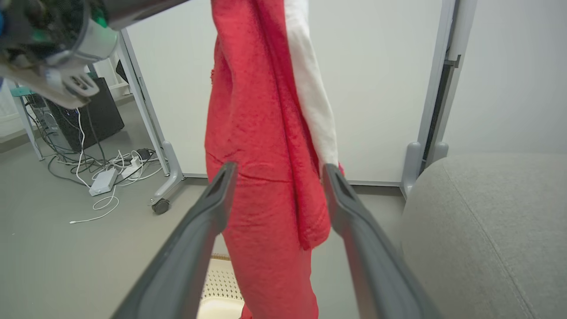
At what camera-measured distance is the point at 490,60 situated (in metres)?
0.54

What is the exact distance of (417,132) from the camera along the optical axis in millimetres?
678

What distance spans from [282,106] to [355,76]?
0.59 metres

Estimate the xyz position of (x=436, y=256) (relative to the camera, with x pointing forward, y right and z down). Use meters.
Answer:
(0.329, 0.243, 0.155)

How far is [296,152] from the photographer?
136 millimetres

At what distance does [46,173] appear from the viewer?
1325 millimetres

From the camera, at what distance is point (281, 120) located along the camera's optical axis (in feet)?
0.43

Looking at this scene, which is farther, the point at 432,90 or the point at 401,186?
the point at 401,186

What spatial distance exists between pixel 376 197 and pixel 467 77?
480 mm

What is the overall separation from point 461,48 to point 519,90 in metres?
0.21

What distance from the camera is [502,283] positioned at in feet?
0.71

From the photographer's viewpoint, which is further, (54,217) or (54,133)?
(54,133)

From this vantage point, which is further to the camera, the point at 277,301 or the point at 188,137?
the point at 188,137

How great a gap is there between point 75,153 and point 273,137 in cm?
204.8

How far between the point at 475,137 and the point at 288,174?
781 millimetres

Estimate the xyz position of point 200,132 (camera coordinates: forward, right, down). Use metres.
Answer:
(0.850, -0.318, -0.101)

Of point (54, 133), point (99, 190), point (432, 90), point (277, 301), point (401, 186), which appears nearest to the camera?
point (277, 301)

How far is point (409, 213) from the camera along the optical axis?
0.47m

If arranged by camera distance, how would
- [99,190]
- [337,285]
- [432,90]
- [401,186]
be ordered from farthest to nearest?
[99,190] → [401,186] → [432,90] → [337,285]

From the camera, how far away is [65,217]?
919mm

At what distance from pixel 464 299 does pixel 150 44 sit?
992mm

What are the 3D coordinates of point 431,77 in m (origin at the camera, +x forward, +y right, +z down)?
(0.594, 0.421, -0.226)

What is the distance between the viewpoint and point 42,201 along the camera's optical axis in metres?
1.05
